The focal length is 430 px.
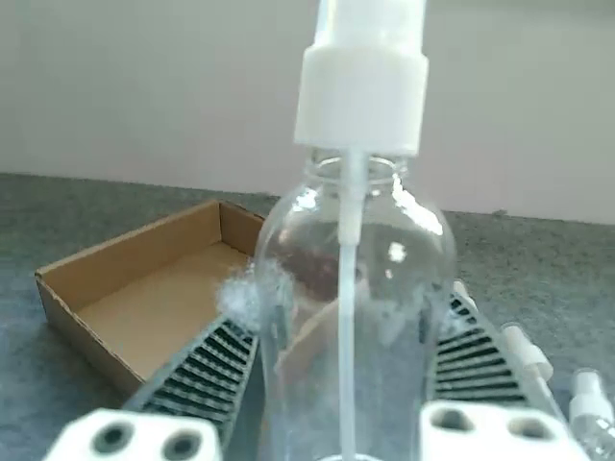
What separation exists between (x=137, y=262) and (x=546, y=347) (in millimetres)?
303

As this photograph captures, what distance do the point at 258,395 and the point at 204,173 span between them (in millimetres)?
402

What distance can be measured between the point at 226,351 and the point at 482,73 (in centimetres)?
40.8

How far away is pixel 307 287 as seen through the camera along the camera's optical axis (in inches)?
3.22

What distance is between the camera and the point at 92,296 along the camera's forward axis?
298 mm

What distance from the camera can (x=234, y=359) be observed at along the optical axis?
3.66 inches

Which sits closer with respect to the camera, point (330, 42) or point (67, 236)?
point (330, 42)

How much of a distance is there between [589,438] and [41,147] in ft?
1.73

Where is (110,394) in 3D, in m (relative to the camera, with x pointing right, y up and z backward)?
(-0.111, -0.093, -0.246)

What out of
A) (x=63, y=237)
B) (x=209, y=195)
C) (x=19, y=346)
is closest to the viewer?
(x=19, y=346)

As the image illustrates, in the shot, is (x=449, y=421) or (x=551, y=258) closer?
(x=449, y=421)

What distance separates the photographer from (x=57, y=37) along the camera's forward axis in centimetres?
40.2

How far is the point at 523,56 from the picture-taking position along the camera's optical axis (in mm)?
405

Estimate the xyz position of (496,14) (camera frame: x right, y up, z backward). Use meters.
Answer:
(0.168, 0.192, -0.387)

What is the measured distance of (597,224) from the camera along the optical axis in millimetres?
493

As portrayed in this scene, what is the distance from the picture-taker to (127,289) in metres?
0.32

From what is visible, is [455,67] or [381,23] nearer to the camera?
[381,23]

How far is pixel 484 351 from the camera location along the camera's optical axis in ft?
0.29

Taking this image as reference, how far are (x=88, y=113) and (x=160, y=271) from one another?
0.684ft

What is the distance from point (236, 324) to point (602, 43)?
458 mm

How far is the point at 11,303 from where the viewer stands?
301mm

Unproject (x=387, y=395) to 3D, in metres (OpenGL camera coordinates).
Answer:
(0.016, -0.032, -0.084)

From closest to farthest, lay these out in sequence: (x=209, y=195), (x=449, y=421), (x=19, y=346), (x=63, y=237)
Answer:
(x=449, y=421)
(x=19, y=346)
(x=63, y=237)
(x=209, y=195)
